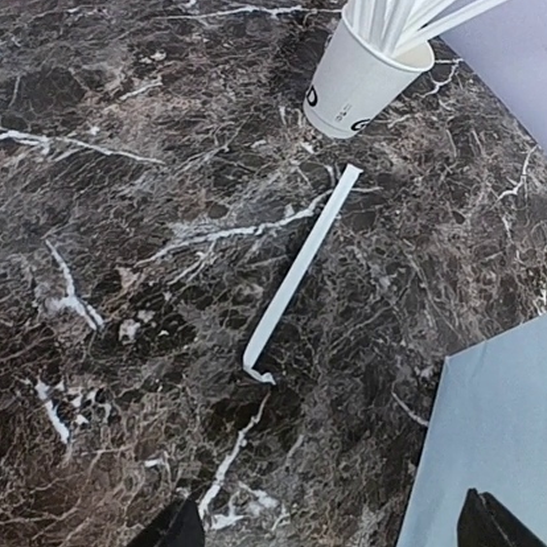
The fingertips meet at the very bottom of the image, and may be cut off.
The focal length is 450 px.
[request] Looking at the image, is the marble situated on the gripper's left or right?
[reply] Left
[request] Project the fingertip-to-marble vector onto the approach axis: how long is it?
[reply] 24.4 centimeters
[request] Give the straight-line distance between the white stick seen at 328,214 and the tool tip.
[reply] 28.8 centimeters
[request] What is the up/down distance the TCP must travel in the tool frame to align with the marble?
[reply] Up 3.6 centimeters
